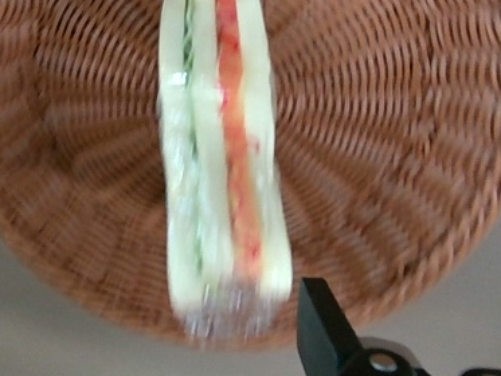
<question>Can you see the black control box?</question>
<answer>No.</answer>
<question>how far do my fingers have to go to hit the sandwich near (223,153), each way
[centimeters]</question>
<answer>2.7 cm right, then 2.8 cm up, then 5.9 cm forward.</answer>
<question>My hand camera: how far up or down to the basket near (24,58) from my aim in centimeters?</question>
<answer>6.4 cm up.</answer>
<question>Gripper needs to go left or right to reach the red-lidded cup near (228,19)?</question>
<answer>Not in frame.</answer>
